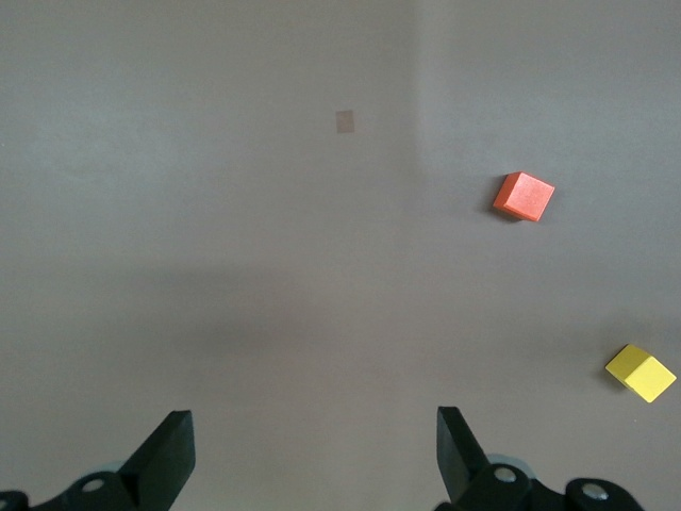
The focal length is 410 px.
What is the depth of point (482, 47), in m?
0.54
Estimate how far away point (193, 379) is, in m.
0.62
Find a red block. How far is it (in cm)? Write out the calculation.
Location: (524, 196)
Edges: (502, 185), (545, 207)
Size in pixels = sqrt((545 - 502)^2 + (207 - 185)^2) = 48 px
Actual size ≈ 6.0 cm
Depth = focal length * actual size / size in pixels = 410 * 6.0 / 48 = 51.2 cm
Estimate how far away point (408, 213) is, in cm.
57.3
